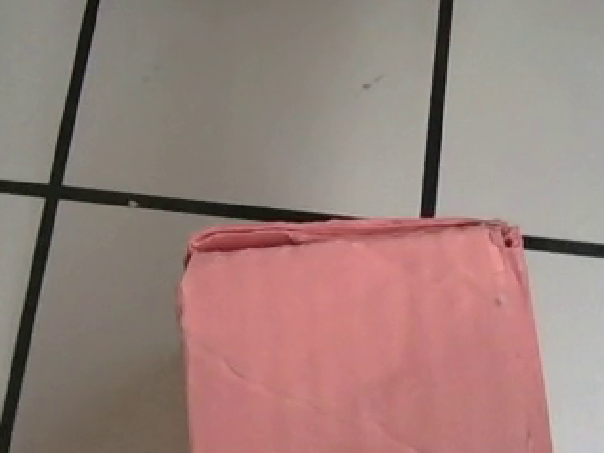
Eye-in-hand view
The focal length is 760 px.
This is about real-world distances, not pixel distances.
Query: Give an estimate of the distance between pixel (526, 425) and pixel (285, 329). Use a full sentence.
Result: The Euclidean distance from pixel (526, 425) to pixel (285, 329) measures 30 millimetres.
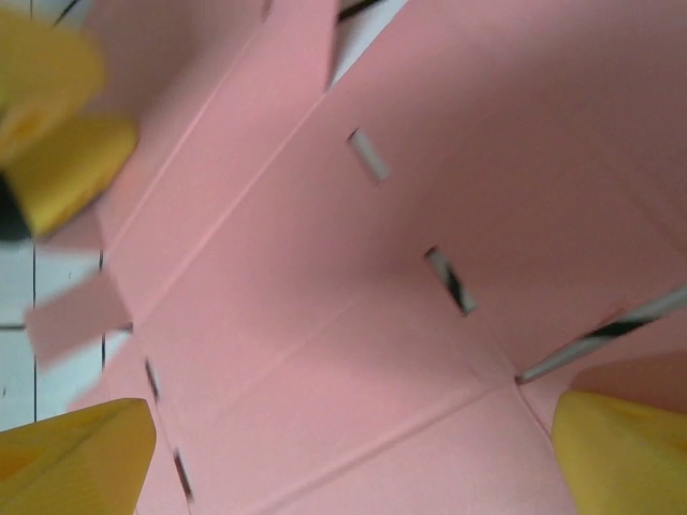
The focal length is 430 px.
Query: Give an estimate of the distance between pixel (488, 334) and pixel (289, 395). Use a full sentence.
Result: The Euclidean distance from pixel (488, 334) to pixel (289, 395) measures 73 millimetres.
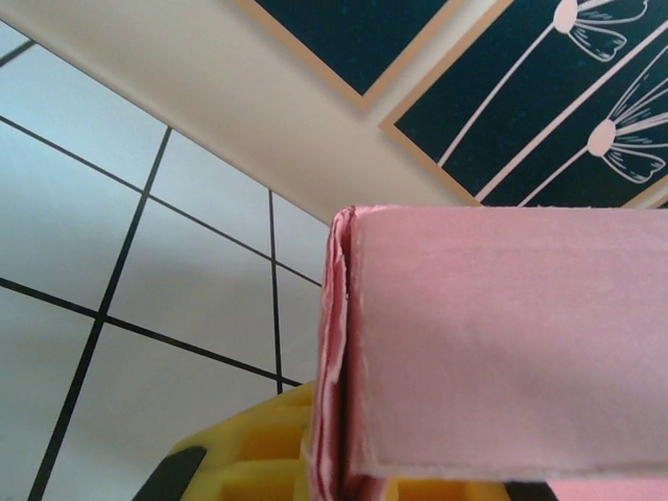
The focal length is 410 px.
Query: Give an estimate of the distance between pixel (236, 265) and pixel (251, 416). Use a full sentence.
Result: The Euclidean distance from pixel (236, 265) to pixel (251, 416) measures 209 millimetres.
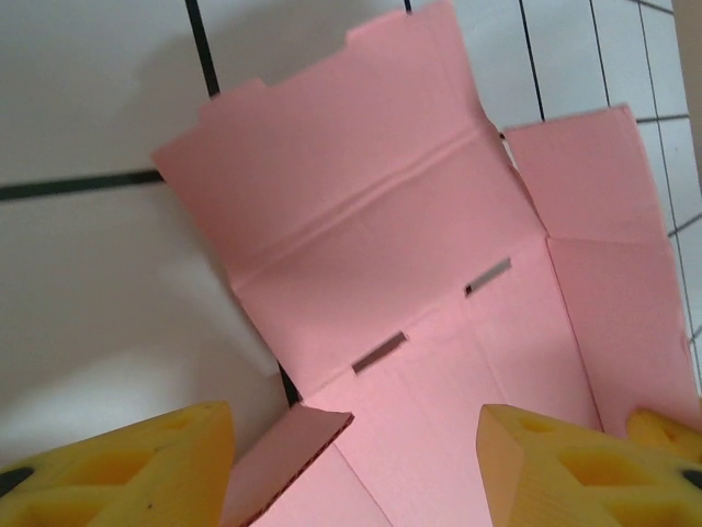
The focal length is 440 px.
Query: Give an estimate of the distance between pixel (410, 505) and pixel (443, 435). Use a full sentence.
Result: The Euclidean distance from pixel (410, 505) to pixel (443, 435) measures 29 millimetres.
